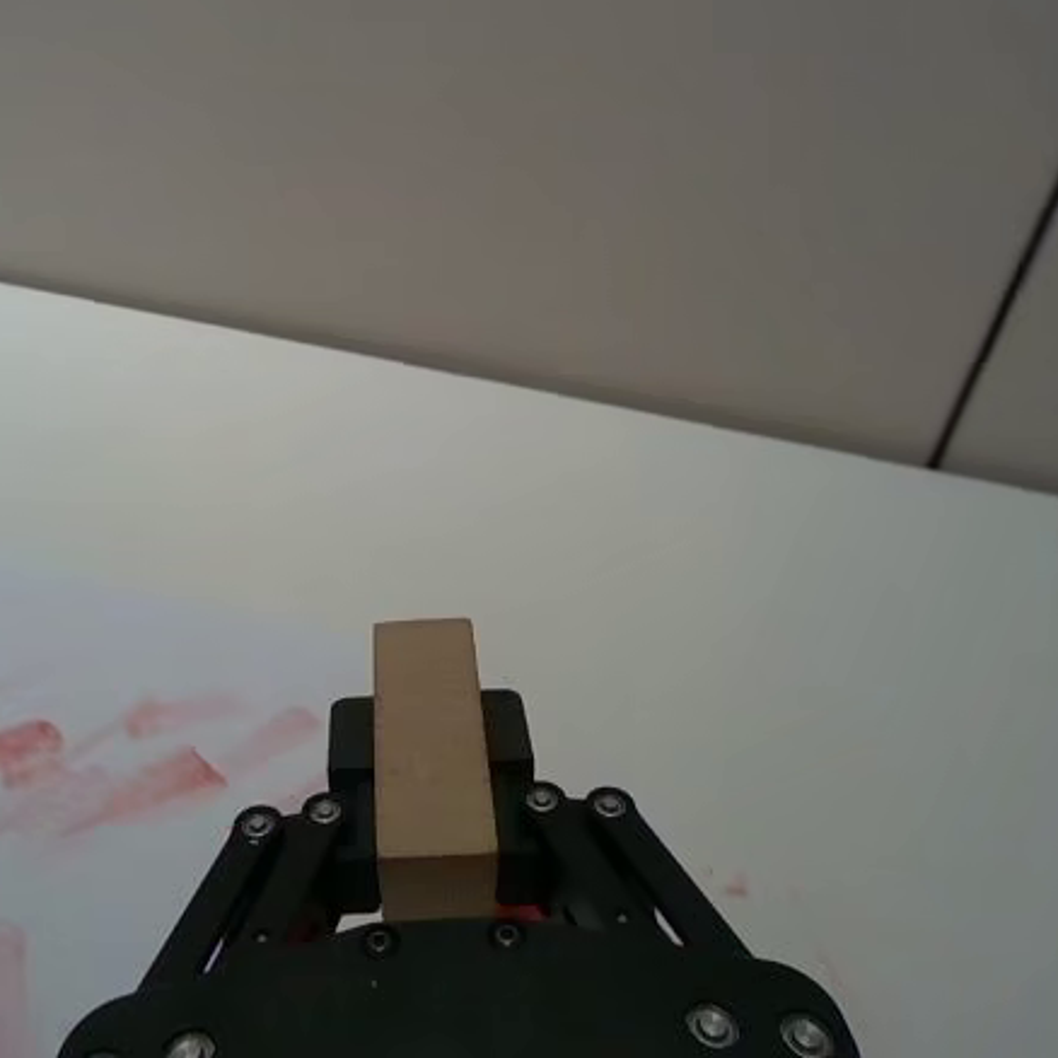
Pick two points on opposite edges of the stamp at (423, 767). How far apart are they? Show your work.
Actual size ≈ 1.7 cm
Endpoints: (376, 770), (487, 765)
Size in pixels = sqrt((487 - 376)^2 + (770 - 765)^2) = 111 px
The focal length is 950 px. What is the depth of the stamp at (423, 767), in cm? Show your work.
Distance = focal length * actual size / size in pixels = 950 * 1.7 / 111 = 14.5 cm
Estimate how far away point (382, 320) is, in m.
0.43
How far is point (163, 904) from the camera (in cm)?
23.6
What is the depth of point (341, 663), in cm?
29.9
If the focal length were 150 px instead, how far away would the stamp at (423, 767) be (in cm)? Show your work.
Distance = focal length * actual size / size in pixels = 150 * 1.7 / 111 = 2.3 cm
